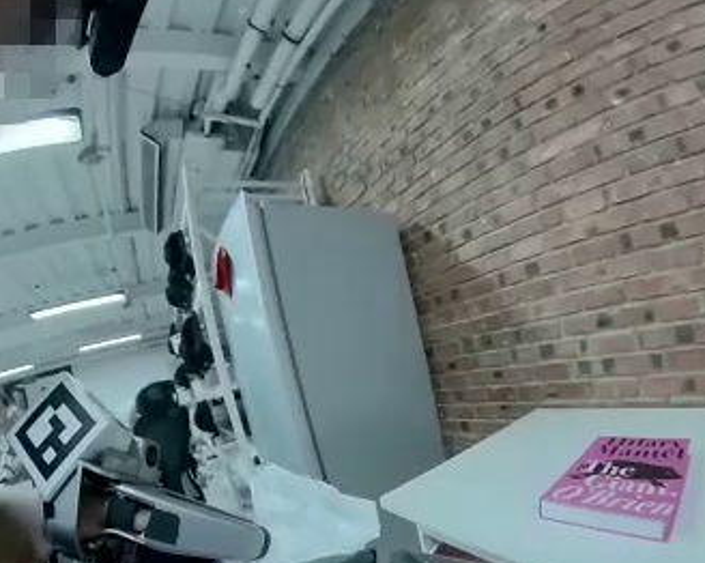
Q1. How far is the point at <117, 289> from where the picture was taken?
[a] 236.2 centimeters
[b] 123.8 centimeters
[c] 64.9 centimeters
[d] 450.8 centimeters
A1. d

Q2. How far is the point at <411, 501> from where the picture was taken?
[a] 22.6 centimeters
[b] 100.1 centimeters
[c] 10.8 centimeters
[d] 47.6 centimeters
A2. d

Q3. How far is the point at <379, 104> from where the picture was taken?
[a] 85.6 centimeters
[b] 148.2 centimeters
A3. b

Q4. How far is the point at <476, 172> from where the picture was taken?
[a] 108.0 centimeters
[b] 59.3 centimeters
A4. a

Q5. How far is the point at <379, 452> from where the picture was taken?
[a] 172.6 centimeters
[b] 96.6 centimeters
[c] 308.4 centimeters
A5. b

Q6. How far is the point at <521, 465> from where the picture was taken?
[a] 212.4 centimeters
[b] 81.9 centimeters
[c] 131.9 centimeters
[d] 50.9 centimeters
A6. d

